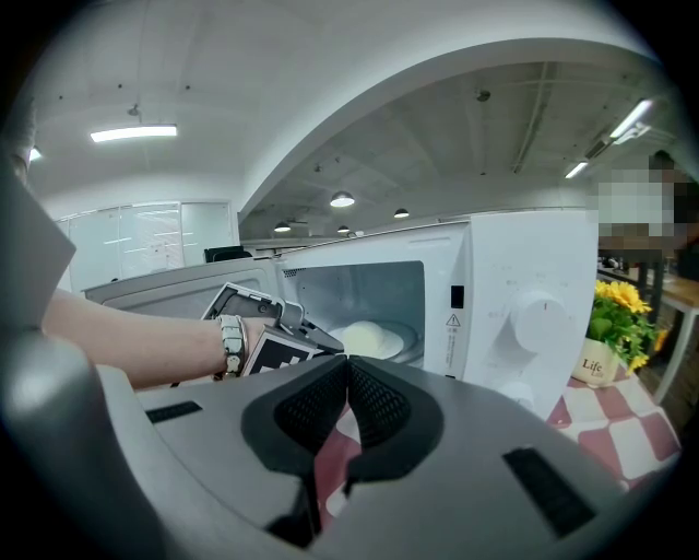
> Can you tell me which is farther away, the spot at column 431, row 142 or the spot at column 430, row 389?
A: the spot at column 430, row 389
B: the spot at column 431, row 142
B
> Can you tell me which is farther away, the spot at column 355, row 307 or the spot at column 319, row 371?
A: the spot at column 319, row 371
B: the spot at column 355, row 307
B
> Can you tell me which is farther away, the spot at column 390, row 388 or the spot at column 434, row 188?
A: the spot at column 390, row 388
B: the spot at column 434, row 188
B
